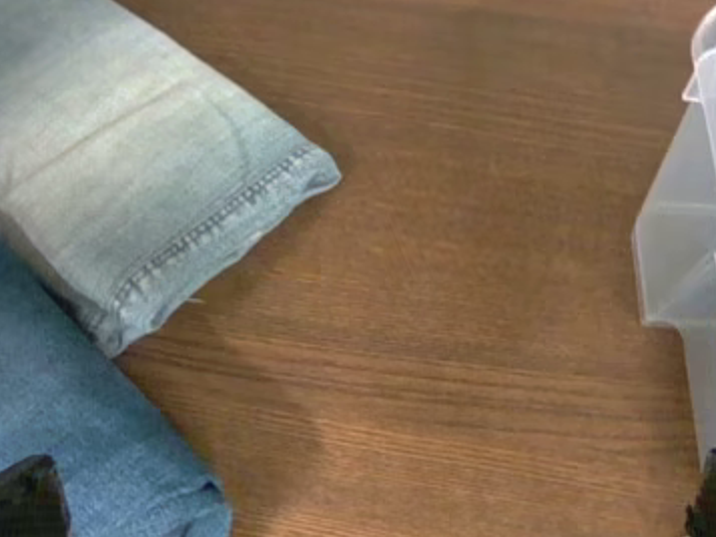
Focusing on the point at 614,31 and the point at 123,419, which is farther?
the point at 614,31

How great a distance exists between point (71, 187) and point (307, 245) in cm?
12.3

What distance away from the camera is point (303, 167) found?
1.142ft

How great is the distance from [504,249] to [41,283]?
0.234 metres

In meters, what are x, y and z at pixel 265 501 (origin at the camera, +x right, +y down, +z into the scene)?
(-0.042, 0.107, 0.302)

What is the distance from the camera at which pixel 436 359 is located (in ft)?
1.070

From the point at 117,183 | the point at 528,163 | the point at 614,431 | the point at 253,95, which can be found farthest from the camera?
the point at 253,95

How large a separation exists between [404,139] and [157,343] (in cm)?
18.0

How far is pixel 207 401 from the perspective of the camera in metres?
0.323

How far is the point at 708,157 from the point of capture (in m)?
0.219

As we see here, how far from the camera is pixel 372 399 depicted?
320 mm

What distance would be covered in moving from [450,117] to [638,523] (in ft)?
0.790

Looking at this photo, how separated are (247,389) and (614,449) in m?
0.179

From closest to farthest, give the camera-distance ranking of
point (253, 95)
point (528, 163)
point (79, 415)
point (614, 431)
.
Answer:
point (79, 415), point (614, 431), point (528, 163), point (253, 95)

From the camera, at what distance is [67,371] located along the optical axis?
0.902 ft

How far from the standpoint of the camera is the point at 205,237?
1.039 feet

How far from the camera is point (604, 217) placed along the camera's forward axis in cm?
35.5

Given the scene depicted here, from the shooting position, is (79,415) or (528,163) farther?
(528,163)

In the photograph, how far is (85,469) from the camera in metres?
0.254

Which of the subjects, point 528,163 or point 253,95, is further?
point 253,95

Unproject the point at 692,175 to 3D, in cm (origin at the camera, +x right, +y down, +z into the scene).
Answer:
(12.7, -3.5, 24.1)

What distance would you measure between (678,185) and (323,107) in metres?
0.214

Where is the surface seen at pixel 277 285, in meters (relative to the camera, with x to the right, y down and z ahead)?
(-0.042, 0.009, 0.348)
